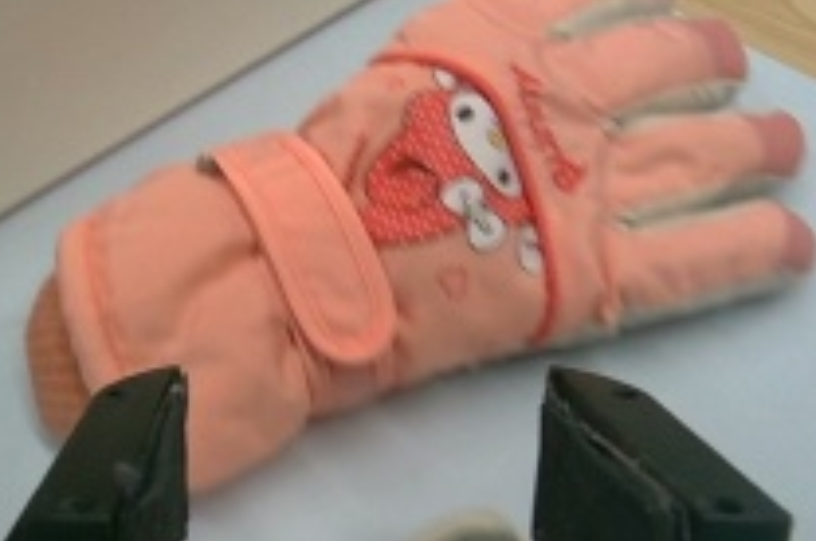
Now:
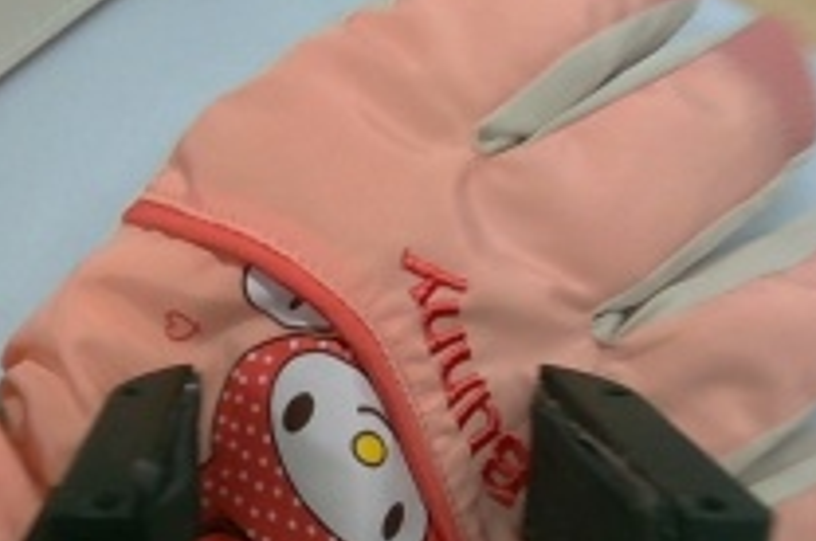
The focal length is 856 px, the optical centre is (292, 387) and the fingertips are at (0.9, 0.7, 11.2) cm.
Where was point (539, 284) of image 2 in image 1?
[576, 93]
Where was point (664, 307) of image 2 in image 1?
[643, 123]
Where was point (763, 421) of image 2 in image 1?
[694, 181]
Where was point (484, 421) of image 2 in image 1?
[552, 150]
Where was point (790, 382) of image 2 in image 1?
[708, 163]
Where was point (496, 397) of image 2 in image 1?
[558, 141]
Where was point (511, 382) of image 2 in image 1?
[565, 136]
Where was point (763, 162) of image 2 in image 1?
[701, 68]
